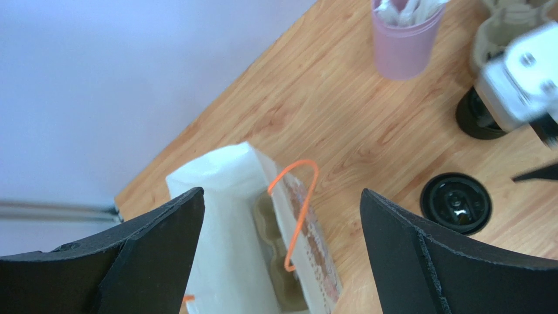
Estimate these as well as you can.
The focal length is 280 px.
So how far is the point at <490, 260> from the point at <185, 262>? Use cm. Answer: It's about 10.5 cm.
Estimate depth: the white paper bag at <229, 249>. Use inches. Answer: 16.1 in.
